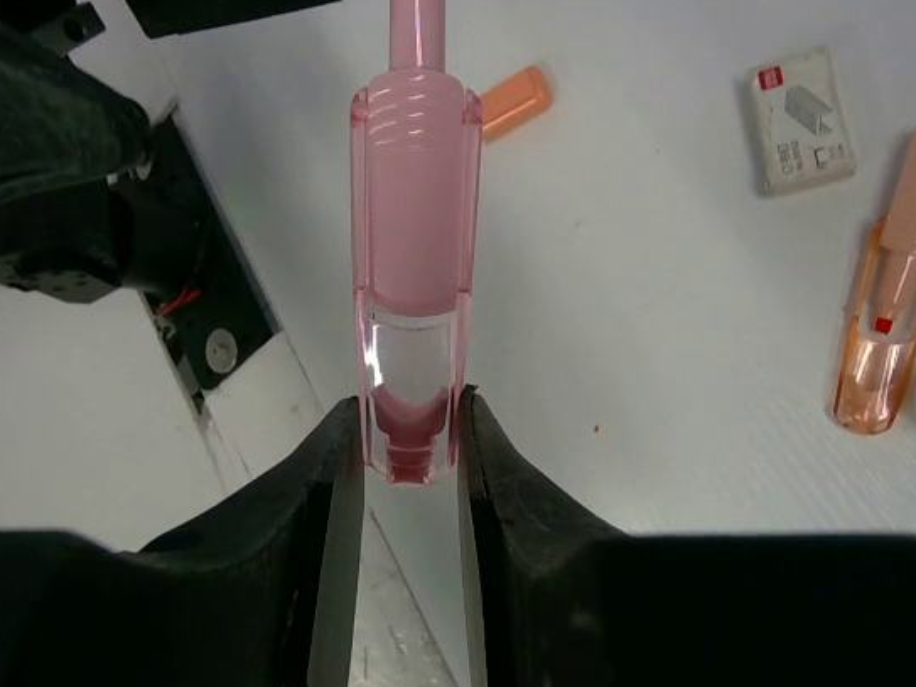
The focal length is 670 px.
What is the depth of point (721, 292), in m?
0.290
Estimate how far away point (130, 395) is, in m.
0.511
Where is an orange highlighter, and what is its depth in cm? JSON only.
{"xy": [911, 245], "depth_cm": 24.3}
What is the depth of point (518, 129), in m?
0.344
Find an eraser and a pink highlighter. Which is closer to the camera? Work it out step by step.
Eraser: pixel (802, 132), depth ≈ 26.2 cm
Pink highlighter: pixel (417, 122), depth ≈ 12.8 cm
Comparison: 12.8 < 26.2
Answer: pink highlighter
